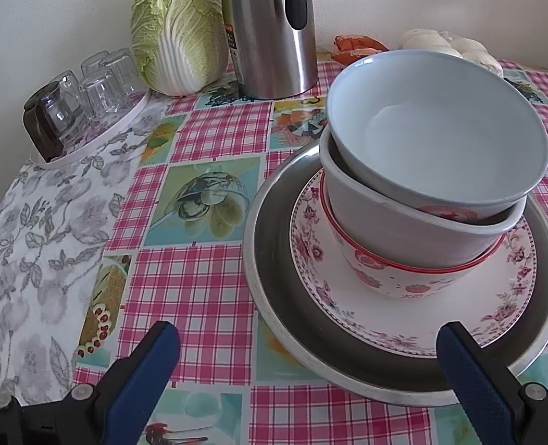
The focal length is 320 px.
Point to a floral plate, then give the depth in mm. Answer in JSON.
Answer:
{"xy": [480, 309], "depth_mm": 176}

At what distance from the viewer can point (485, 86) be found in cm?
14.2

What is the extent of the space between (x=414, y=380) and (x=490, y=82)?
0.173 meters

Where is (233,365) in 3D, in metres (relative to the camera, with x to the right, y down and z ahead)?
(-0.032, 0.105, 0.219)

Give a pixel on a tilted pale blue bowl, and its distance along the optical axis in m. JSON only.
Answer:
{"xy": [433, 127], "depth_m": 0.156}

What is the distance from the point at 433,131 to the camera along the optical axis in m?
0.154

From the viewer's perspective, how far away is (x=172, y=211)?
0.328 m

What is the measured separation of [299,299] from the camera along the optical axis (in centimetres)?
18.1

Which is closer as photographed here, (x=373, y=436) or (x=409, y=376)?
(x=409, y=376)

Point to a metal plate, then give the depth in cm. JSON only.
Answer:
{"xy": [274, 294], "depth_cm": 18.5}

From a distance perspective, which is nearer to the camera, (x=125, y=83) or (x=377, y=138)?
(x=377, y=138)

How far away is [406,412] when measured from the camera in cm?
17.4

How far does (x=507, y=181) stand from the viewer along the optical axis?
4.62 inches

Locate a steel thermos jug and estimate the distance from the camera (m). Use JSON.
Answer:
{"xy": [269, 7], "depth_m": 0.344}

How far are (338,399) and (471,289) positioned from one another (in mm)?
121

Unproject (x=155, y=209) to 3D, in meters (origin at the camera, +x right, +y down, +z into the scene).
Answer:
(-0.131, -0.015, 0.335)

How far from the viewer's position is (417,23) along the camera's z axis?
19.46 inches

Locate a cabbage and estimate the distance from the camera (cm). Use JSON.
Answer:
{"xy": [177, 33], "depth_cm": 38.0}

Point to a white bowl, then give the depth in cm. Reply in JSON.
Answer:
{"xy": [412, 236], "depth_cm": 12.6}

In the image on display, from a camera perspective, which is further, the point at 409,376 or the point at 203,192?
the point at 203,192

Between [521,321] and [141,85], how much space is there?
24.54 inches

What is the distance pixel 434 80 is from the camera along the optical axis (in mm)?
160

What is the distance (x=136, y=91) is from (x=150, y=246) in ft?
1.126
